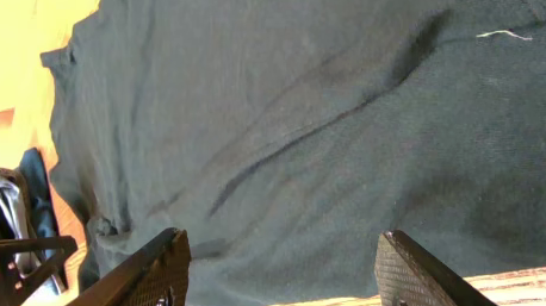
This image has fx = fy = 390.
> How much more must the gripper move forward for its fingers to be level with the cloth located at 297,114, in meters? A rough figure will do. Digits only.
0.11
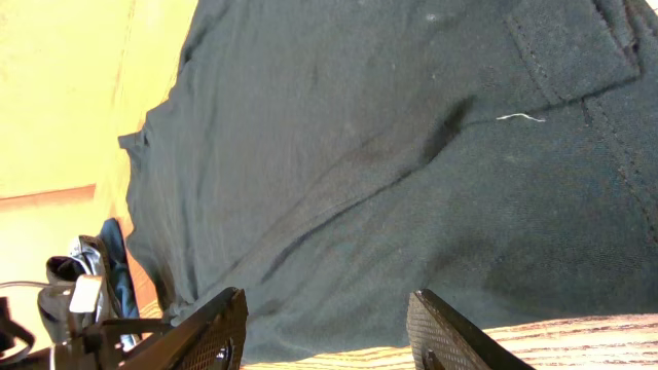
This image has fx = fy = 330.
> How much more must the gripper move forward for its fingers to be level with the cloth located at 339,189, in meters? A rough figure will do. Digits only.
0.11
